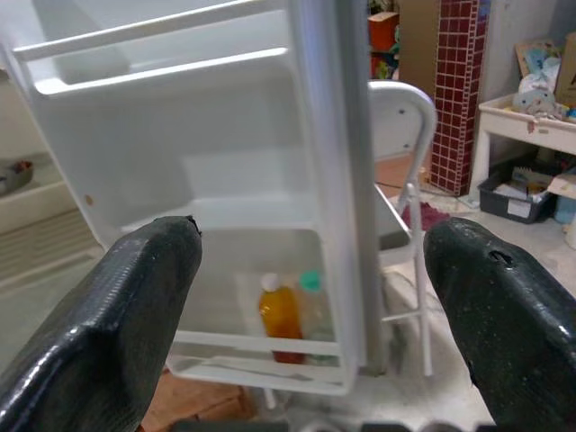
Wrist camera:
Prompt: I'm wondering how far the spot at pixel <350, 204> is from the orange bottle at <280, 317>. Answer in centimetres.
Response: 26.5 centimetres

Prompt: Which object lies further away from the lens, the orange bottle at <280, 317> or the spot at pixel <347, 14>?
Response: the orange bottle at <280, 317>

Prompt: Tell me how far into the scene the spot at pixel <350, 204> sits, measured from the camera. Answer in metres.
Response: 0.480 metres

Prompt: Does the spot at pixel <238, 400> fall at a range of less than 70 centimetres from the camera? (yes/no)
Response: no

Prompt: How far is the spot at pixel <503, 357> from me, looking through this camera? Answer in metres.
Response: 0.070 metres

